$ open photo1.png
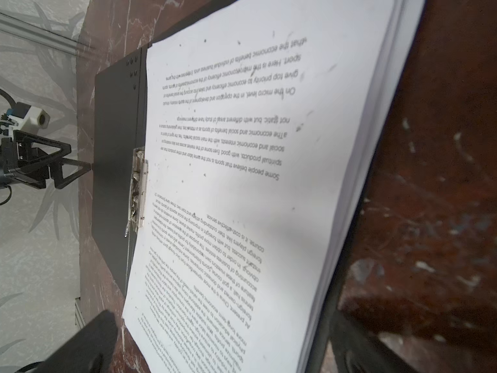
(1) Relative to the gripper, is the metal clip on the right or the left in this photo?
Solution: left
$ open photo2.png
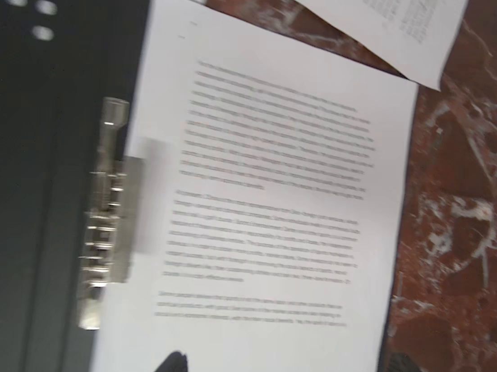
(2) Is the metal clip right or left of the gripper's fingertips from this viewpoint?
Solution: left
